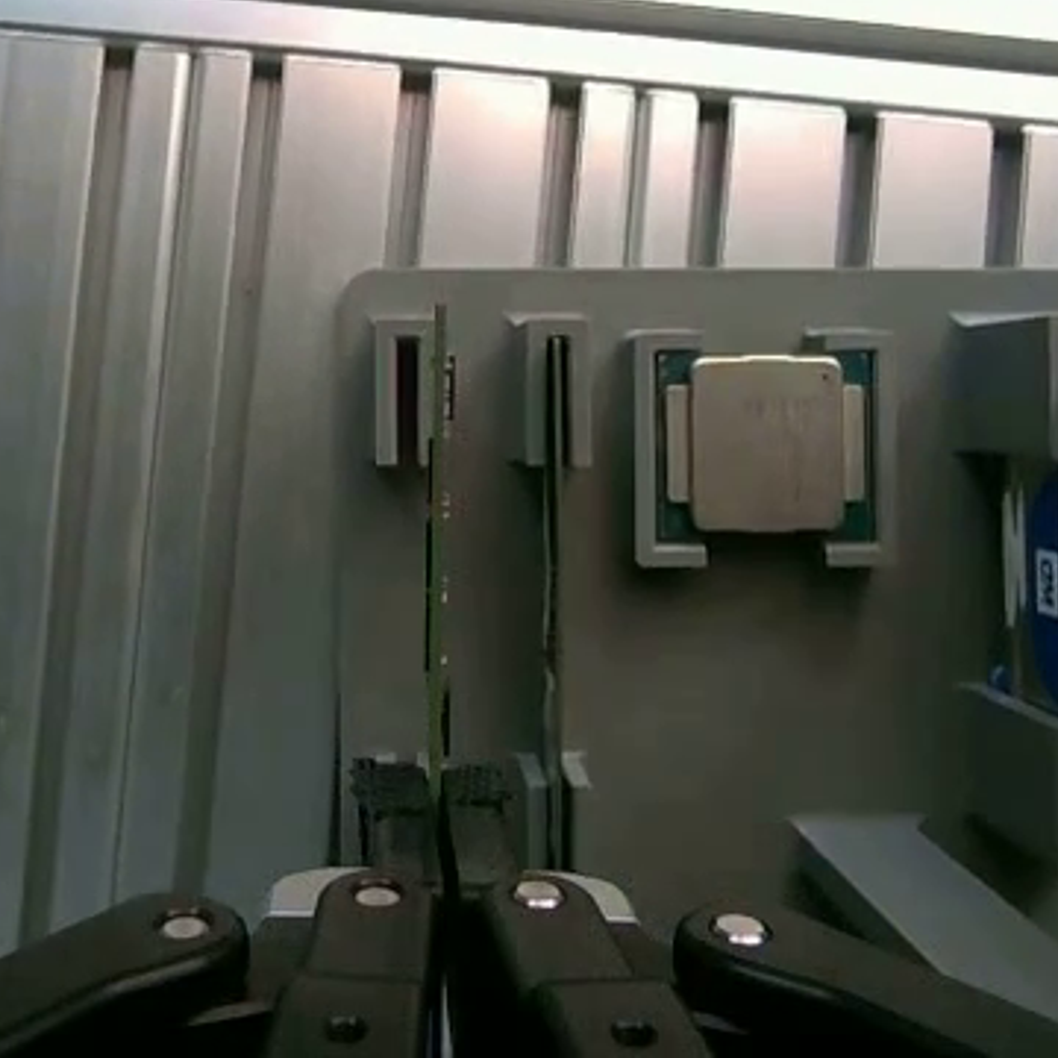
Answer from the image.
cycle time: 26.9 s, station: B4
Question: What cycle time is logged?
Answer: The logged cycle time is 26.9 s.

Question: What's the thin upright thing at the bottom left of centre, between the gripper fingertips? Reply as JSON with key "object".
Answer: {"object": "thin green circuit board seen edge-on"}

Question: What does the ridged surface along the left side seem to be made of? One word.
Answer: Metal

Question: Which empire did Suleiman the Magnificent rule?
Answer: The Ottoman Empire

Question: What's the actual width across the square silver processor at pixel 765,451 in cm? Number only.
Answer: 3.7

Question: I'd like the distance from the camera to the square silver processor at pixel 765,451. (in cm) Number only.
Answer: 28.6

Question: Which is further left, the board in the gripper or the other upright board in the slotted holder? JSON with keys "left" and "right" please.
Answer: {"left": "board in the gripper", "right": "board in the slotted holder"}

Question: Distance of the grey fixture at pixel 733,677 relative to the square silver processor at pixel 765,451 in cm? Number only.
Answer: 6.1

